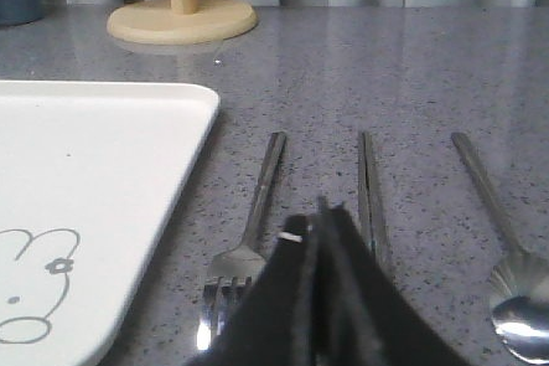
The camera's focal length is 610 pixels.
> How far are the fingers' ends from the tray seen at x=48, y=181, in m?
Something like 0.26 meters.
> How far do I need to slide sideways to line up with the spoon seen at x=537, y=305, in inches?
That's 3 inches right.
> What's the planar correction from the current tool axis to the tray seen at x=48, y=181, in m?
Move the gripper 0.14 meters left and 0.09 meters down.
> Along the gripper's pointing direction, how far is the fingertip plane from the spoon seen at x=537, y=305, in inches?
About 4 inches, forward only.
